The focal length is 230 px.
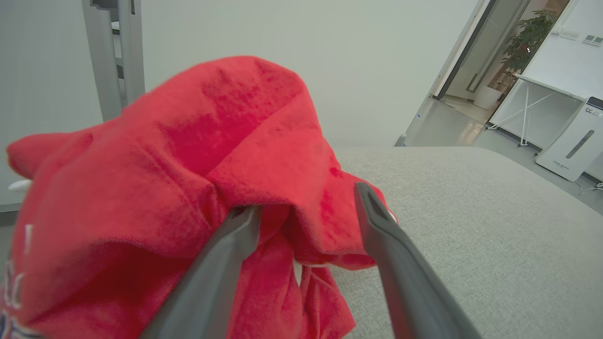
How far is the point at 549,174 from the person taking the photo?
82.52 inches

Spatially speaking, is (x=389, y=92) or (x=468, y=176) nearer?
(x=468, y=176)

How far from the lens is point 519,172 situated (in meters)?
0.576

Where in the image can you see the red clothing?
(164, 164)

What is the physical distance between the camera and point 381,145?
983 millimetres

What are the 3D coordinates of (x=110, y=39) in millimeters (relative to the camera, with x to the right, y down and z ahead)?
(-334, -227, 385)

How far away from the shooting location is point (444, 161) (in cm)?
47.9

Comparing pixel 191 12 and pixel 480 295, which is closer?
pixel 480 295

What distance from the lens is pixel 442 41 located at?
780 mm

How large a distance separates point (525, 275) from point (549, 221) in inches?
9.06

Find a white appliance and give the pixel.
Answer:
[569,146]

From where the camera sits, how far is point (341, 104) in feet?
2.418

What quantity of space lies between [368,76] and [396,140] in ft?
1.321

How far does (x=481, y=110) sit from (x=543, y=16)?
151.9cm

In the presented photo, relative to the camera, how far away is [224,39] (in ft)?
1.547

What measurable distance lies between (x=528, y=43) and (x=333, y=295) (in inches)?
202.71

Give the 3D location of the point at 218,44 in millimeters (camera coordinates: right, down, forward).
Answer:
(-172, -258, 472)

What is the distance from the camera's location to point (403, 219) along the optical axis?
272 millimetres

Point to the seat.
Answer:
(470, 211)

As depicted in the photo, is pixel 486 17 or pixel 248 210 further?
pixel 486 17
